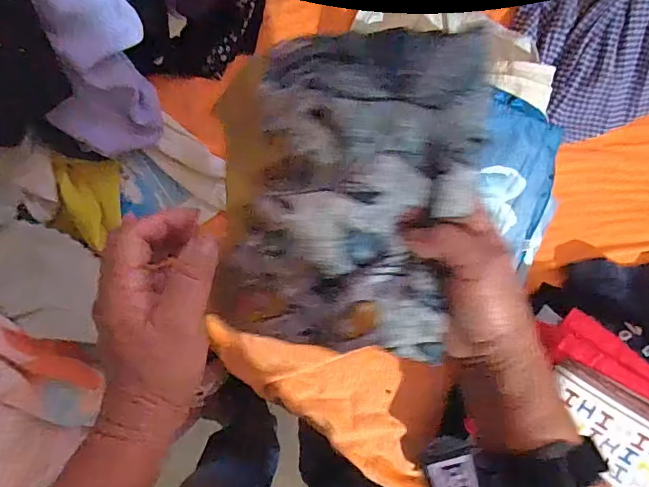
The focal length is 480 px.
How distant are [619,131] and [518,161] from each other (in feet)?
0.539

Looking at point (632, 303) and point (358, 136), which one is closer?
point (358, 136)

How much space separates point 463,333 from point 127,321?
0.195 meters

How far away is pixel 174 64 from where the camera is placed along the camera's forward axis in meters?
0.496

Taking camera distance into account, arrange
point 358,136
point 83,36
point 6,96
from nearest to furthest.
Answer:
1. point 358,136
2. point 83,36
3. point 6,96

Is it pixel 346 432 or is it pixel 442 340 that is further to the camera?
pixel 346 432

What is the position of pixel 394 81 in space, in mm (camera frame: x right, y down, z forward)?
(41, -94, 282)

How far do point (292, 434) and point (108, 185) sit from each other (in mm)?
614

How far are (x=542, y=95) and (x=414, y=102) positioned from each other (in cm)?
28.5

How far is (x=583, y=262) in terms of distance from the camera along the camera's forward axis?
21.39 inches

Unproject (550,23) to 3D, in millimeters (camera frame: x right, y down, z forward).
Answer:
(253, -245, 523)

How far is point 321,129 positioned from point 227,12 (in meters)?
0.272

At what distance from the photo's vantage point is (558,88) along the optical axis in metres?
0.534

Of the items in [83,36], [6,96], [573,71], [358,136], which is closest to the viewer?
[358,136]

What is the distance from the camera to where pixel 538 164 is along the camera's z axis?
50.3 cm

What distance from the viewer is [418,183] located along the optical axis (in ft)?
0.960

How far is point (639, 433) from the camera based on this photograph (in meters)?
0.412

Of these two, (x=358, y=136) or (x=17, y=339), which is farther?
(x=17, y=339)

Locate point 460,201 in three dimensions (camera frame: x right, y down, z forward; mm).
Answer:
(85, -26, 297)

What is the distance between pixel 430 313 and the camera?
29.9cm

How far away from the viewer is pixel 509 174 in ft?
1.637

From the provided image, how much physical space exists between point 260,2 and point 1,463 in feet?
1.759

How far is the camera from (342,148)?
11.63 inches
